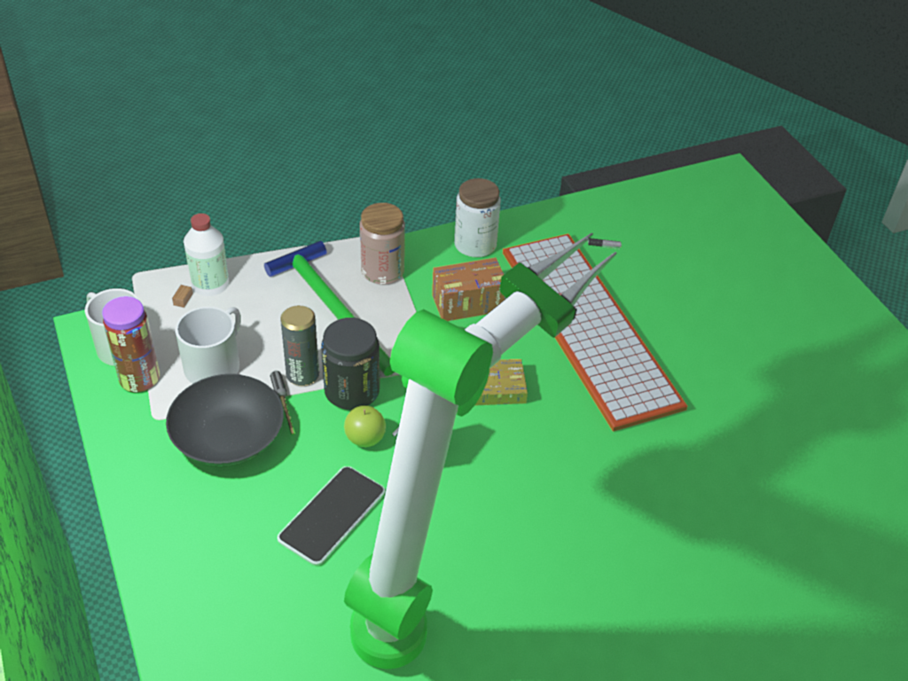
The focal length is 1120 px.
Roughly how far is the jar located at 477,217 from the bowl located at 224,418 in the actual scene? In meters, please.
0.55
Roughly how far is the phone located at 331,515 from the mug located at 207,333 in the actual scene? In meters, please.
0.39
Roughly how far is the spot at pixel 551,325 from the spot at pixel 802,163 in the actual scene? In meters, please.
1.78
